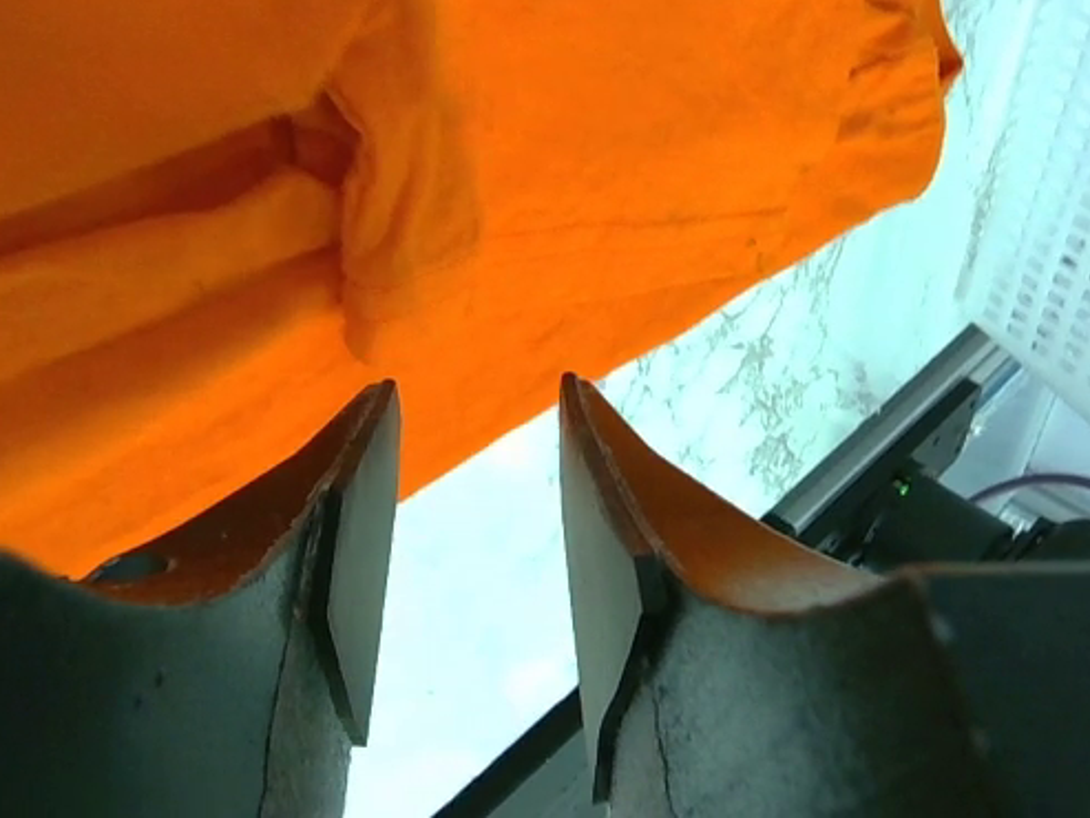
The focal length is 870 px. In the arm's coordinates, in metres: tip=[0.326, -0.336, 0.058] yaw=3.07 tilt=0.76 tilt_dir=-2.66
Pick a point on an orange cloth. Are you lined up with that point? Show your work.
Orange cloth: at (189, 76)
Where the gripper would land if lowered vertically: (376, 325)
Error right in the image ≈ -0.028 m
Error up in the image ≈ 0.054 m
Image right, in the arm's axes = (cos(yaw), sin(yaw)) = (cos(3.07), sin(3.07)) = (-0.997, 0.072)
Image up, in the arm's axes = (-sin(yaw), cos(yaw)) = (-0.072, -0.997)
Move = error right * image right + error up * image up = -0.028 * (-0.997, 0.072) + 0.054 * (-0.072, -0.997) = (0.024, -0.056) m
Target = tip + move = (0.326, -0.336) + (0.024, -0.056) = (0.350, -0.392) m
Length of the move = sqrt(0.024^2 + (-0.056)^2) = 0.061 m
Lined up (within 0.02 m)? 0.061 >= 0.02, so no
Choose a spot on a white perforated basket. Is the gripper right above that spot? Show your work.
White perforated basket: at (1073, 275)
Where the gripper would land if lowered vertically: (376, 325)
Error right in the image ≈ 0.327 m
Error up in the image ≈ -0.087 m (as if seen from straight overhead; perspective puts the point's pixel above the landing spot)
Image right, in the arm's axes = (cos(yaw), sin(yaw)) = (cos(3.07), sin(3.07)) = (-0.997, 0.072)
Image up, in the arm's axes = (-sin(yaw), cos(yaw)) = (-0.072, -0.997)
Move = error right * image right + error up * image up = 0.327 * (-0.997, 0.072) + (-0.087) * (-0.072, -0.997) = (-0.320, 0.110) m
Target = tip + move = (0.326, -0.336) + (-0.320, 0.110) = (0.006, -0.226) m
Length of the move = sqrt((-0.320)^2 + 0.110^2) = 0.338 m
Lined up (within 0.02 m)? 0.338 >= 0.02, so no
